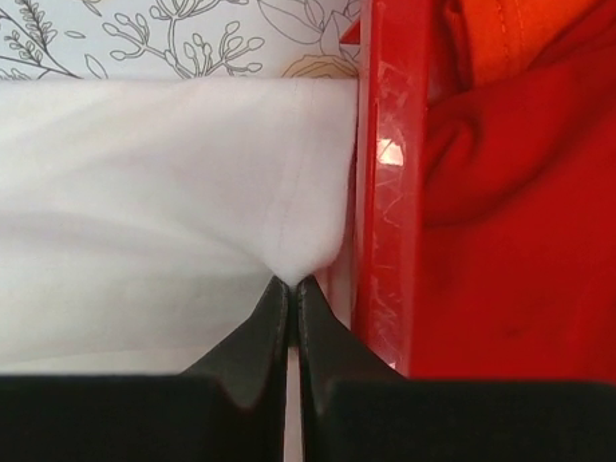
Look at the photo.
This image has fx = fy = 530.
| camera range to the point at <509, 89> | 0.16 m |
| the point at <151, 281> camera depth | 0.17 m |
| closest between the point at <539, 323> and the point at <417, 145> | the point at <417, 145> |
| the point at <319, 137> depth (from camera) | 0.16 m |
| distance from camera to the point at <110, 126> | 0.17 m |
| Distance (the point at <509, 89>, the point at <539, 323>) | 0.07 m |
| sensor-to-point at <46, 328> distance | 0.17 m |
